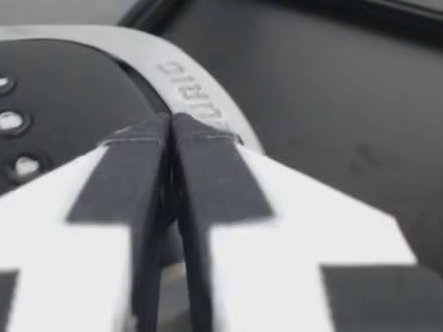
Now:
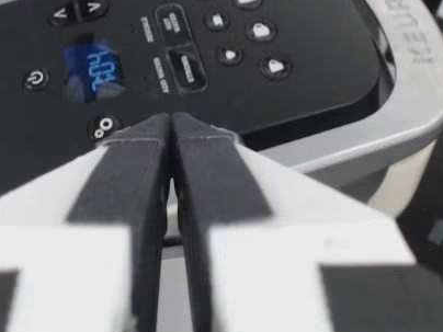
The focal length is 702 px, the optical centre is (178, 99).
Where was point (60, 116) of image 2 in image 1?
out of view
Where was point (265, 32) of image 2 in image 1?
[16, 123]
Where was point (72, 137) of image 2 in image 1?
out of view
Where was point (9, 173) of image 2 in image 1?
out of view
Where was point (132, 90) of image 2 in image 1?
out of view
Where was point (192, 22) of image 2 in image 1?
out of view
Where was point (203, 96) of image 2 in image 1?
out of view
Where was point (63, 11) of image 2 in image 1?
out of view
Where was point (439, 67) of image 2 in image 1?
hidden
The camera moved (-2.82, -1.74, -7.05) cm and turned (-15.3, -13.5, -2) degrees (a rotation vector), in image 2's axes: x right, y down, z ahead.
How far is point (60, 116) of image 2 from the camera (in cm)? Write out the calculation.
In image 1: out of view, so can't triangulate
Estimated depth ≈ 22.4 cm
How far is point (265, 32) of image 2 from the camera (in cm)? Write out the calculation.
In image 1: (16, 123)
Lens distortion: small
With the camera's turn undone = (16, 123) rotated by (15.3, 13.5, 2) degrees = (186, -69)
Shift in y = -69 - 32 = -101 px
Pixels from centre = -69 - 99 = -168 px
Depth = (focal length · move down - pixels from centre · move ahead) / shift = (702 · (-1.74) - (-168) · (-7.05)) / (-101) = (-1221.48 - 1184.4) / (-101) = -2405.88 / (-101) = 23.8 cm
